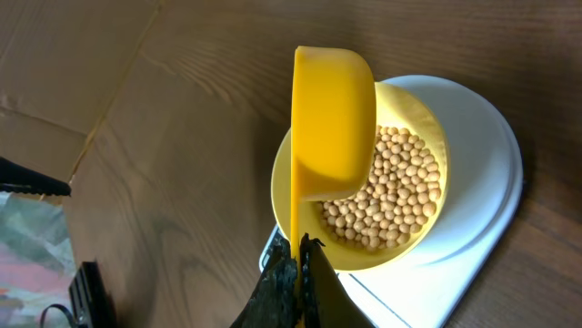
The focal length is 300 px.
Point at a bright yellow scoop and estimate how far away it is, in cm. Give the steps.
Pixel: (334, 94)
Edges: (292, 153), (372, 156)
Apparent size = √((372 − 292)² + (156 − 153)²) = 80 px
Actual size ≈ 2.8 cm
Distance = focal length × actual size / apparent size = 300 × 2.8 / 80 = 10.5 cm
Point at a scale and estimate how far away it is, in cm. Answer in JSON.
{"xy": [406, 292], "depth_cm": 19.5}
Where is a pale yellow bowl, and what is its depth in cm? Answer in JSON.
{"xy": [401, 110], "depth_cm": 19.0}
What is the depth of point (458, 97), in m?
0.198
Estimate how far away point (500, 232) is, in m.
0.177
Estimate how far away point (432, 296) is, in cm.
18.6
